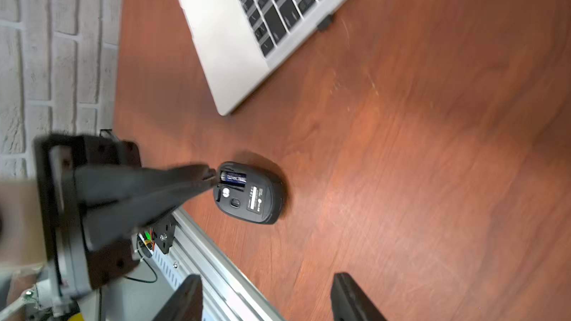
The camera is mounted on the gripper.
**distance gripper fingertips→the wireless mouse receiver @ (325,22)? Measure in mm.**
215mm

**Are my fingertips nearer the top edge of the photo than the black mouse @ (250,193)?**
no

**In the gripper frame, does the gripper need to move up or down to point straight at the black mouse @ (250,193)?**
down

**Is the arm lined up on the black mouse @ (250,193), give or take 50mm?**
no

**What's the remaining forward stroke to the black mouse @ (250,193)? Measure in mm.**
161mm

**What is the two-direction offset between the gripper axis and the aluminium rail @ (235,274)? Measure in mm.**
left: 56mm and down: 206mm

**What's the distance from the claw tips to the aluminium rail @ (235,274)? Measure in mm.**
272mm

